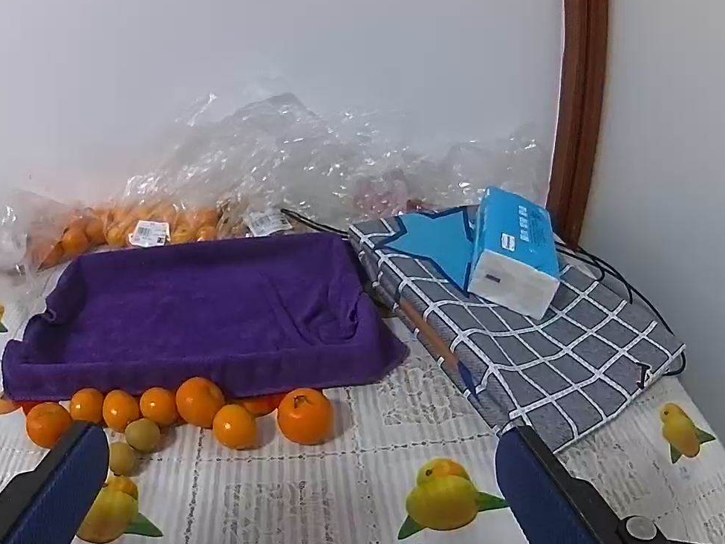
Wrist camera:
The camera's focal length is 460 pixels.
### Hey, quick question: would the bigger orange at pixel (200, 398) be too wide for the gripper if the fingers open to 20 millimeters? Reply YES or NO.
YES

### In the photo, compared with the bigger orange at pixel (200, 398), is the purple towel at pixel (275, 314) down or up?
up

